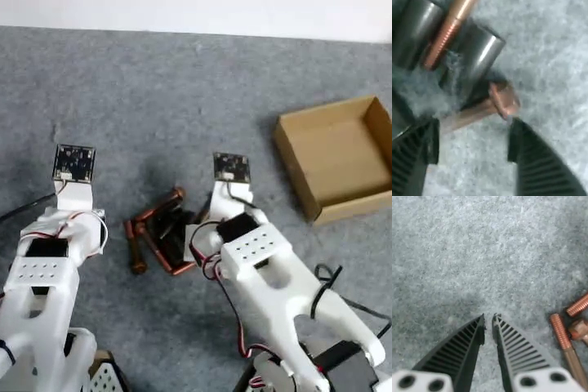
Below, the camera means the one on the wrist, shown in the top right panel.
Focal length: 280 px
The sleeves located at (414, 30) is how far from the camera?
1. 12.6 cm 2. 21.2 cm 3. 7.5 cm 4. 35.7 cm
1
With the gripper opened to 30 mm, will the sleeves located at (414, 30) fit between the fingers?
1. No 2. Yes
2
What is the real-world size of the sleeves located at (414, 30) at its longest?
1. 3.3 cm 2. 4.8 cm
1
